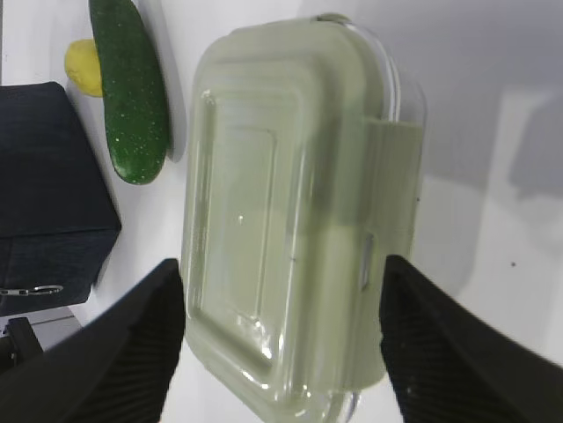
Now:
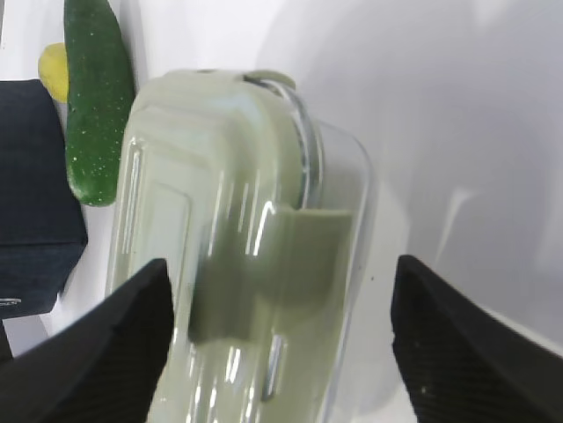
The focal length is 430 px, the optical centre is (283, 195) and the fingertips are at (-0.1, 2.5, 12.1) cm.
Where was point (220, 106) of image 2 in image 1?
[301, 45]
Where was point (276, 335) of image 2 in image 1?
[370, 230]
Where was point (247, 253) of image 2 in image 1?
[340, 162]
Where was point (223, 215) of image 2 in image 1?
[313, 136]
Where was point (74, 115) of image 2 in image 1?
[111, 101]
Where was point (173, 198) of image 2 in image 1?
[254, 137]
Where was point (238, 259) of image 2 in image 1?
[330, 173]
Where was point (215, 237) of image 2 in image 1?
[307, 157]
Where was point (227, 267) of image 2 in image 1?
[318, 183]
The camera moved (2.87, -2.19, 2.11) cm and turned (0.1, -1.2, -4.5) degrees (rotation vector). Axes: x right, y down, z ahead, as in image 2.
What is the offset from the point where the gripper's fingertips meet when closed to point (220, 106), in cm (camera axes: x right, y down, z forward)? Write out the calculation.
Same point in image 1: (301, 45)
Lens distortion: small
Corrected for the turn = (301, 45) rotated by (-0.1, 1.2, 4.5) degrees = (322, 48)
Parallax in x = 322 - 220 = 102 px
Pixels from centre = 322 - 283 = 39 px
Depth = (focal length * move right - pixels from centre * move ahead) / parallax = (430 * 2.87 - 39 * 2.11) / 102 = (1234.1 - 82.29) / 102 = 1151.81 / 102 = 11.3 cm
Right of the camera = (x - centre x) * depth / focal length = (220 - 283) * 11.3 / 430 = -1.7 cm
Down from the camera = (y - centre y) * depth / focal length = (106 - 195) * 11.3 / 430 = -2.3 cm
From the fingertips = (right, down, depth) - fingertips = (-1.7, -2.3, 11.3) - (-0.1, 2.5, 12.1) = (-1.6, -4.8, -0.8) cm
Would closing now pinch that exact spot? no
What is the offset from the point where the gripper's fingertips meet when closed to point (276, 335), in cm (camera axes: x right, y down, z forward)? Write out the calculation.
Same point in image 1: (370, 230)
Lens distortion: small
Corrected for the turn = (370, 230) rotated by (-0.1, 1.2, 4.5) degrees = (376, 238)
Parallax in x = 376 - 276 = 100 px
Pixels from centre = 376 - 283 = 93 px
Depth = (focal length * move right - pixels from centre * move ahead) / parallax = (430 * 2.87 - 93 * 2.11) / 100 = (1234.1 - 196.23) / 100 = 1037.87 / 100 = 10.4 cm
Right of the camera = (x - centre x) * depth / focal length = (276 - 283) * 10.4 / 430 = -0.2 cm
Down from the camera = (y - centre y) * depth / focal length = (335 - 195) * 10.4 / 430 = 3.4 cm
From the fingertips = (right, down, depth) - fingertips = (-0.2, 3.4, 10.4) - (-0.1, 2.5, 12.1) = (-0.1, 0.9, -1.7) cm
Would closing now pinch that exact spot? yes
